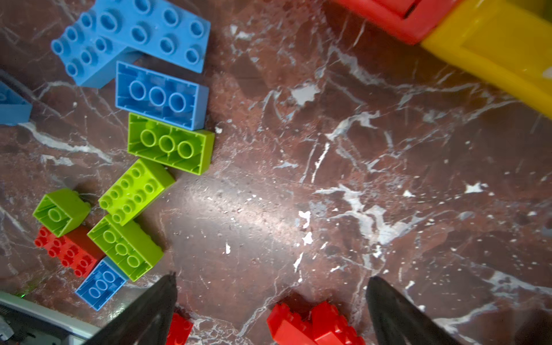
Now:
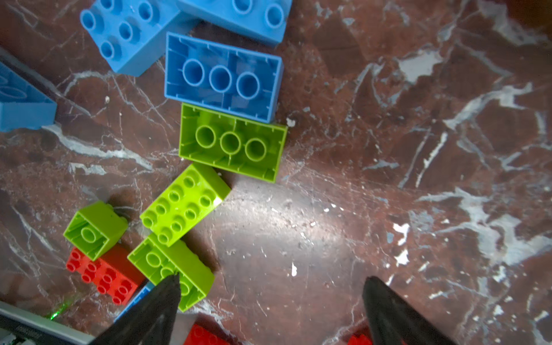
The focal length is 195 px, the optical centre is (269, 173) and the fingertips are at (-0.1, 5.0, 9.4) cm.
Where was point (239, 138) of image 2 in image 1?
[173, 140]
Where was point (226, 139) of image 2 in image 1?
[164, 141]
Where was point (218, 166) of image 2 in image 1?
[158, 161]
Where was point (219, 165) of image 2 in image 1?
[159, 160]
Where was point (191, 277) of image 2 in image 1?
[141, 252]
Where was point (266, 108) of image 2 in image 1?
[190, 120]
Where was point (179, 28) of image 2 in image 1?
[128, 57]
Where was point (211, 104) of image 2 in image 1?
[152, 114]
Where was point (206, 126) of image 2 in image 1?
[148, 130]
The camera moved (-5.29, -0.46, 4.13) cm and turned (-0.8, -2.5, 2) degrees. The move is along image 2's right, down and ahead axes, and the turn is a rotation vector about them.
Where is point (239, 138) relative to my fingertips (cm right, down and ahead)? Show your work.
Same point in image 1: (173, 140)
Lens distortion: small
With the camera's turn undone = (173, 140) rotated by (0.8, 2.5, -2) degrees = (182, 141)
Shift in x = 182 − 239 = -57 px
Pixels from centre = 182 − 269 = -87 px
Depth = (focal length × move right − pixels from centre × move ahead) / shift = (195 × (-5.29) − (-87) × 4.13) / (-57) = (-1031.55 − (-359.31)) / (-57) = -672.24 / (-57) = 11.8 cm
Right of the camera = (x − centre x) × depth / focal length = (239 − 269) × 11.8 / 195 = -1.8 cm
Down from the camera = (y − centre y) × depth / focal length = (138 − 173) × 11.8 / 195 = -2.1 cm
From the fingertips = (right, down, depth) − fingertips = (-1.8, -2.1, 11.8) − (-0.1, 5.0, 9.4) = (-1.7, -7.1, 2.4) cm
If I closed now, would that point be between the fingertips? no
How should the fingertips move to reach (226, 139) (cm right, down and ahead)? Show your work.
Same point in image 1: (164, 141)
Lens distortion: small
With the camera's turn undone = (164, 141) rotated by (0.8, 2.5, -2) degrees = (173, 142)
Shift in x = 173 − 226 = -53 px
Pixels from centre = 173 − 269 = -96 px
Depth = (focal length × move right − pixels from centre × move ahead) / shift = (195 × (-5.29) − (-96) × 4.13) / (-53) = (-1031.55 − (-396.48)) / (-53) = -635.07 / (-53) = 12.0 cm
Right of the camera ≈ -2.6 cm
Down from the camera ≈ -1.9 cm
From the fingertips = (right, down, depth) − fingertips = (-2.6, -1.9, 12.0) − (-0.1, 5.0, 9.4) = (-2.5, -6.9, 2.6) cm
If I closed now, would that point be between the fingertips? no
